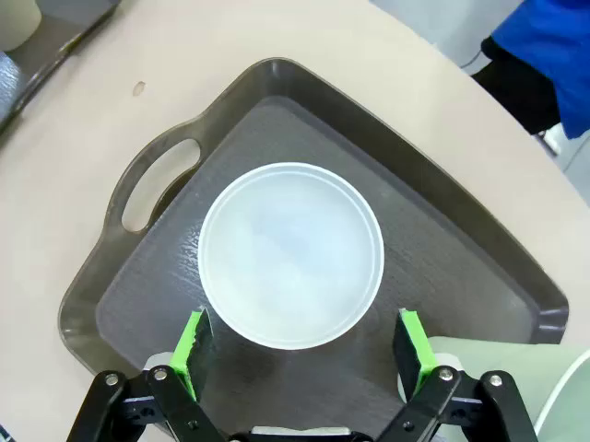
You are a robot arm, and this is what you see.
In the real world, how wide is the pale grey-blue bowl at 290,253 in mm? approx. 114 mm
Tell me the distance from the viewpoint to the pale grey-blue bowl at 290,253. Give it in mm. approx. 243 mm
